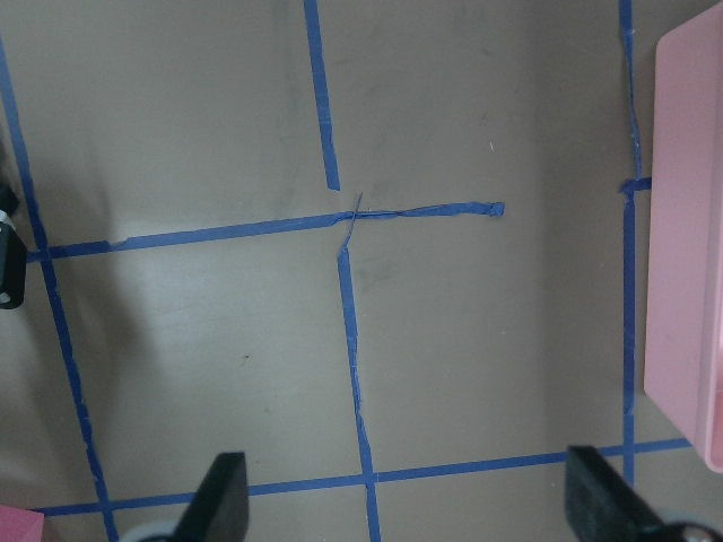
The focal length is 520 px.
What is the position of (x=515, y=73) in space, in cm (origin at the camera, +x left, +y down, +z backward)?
(-11.7, -15.3, -40.3)

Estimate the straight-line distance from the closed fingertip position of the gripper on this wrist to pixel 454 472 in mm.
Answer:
347

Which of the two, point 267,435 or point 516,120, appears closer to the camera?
point 516,120

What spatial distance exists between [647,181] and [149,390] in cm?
45.2

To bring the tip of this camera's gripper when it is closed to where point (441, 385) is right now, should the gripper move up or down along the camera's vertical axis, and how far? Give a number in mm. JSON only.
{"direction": "down", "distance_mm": 41}

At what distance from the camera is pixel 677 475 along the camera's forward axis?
0.481 m

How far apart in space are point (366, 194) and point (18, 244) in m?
0.255

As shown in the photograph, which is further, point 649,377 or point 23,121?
point 649,377

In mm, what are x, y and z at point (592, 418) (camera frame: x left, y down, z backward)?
(-205, 130, -467)

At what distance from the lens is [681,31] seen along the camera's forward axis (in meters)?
0.364

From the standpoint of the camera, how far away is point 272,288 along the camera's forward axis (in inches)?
17.22

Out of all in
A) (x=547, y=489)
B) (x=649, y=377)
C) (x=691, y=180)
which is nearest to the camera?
(x=691, y=180)

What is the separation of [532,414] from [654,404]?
10.9cm

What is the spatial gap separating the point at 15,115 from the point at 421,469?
447 millimetres

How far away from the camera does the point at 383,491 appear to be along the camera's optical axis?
48.0cm

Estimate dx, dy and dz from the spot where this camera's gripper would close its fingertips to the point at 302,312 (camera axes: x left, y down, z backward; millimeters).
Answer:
(63, -25, -282)

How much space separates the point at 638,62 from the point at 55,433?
576 millimetres

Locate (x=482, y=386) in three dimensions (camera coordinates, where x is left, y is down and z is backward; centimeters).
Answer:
(-10.5, 10.0, -45.9)

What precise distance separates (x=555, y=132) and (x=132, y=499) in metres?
0.487

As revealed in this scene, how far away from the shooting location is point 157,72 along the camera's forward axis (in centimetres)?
40.0

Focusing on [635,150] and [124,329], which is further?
[124,329]

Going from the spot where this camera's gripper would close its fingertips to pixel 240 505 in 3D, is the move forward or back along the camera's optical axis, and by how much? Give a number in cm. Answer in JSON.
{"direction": "back", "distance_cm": 2.2}

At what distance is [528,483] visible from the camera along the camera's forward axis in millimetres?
480

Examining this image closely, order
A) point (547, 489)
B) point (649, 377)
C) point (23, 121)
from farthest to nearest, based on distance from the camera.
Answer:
point (547, 489) → point (649, 377) → point (23, 121)

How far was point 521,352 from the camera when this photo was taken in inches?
17.82

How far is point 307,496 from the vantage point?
18.90 inches

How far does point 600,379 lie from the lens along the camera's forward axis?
45.9 cm
